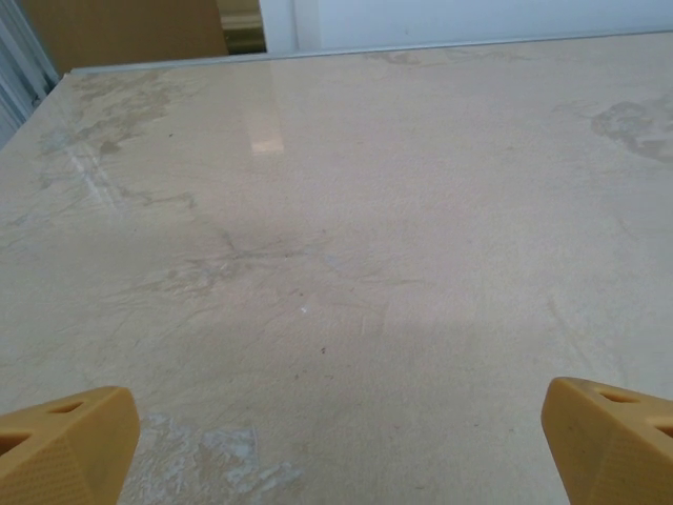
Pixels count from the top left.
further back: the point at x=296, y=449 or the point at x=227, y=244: The point at x=227, y=244
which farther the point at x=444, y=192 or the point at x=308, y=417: The point at x=444, y=192
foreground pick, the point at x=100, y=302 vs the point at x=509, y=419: The point at x=509, y=419
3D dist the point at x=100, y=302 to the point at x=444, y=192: 20.7 centimetres
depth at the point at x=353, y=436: 16.4 centimetres
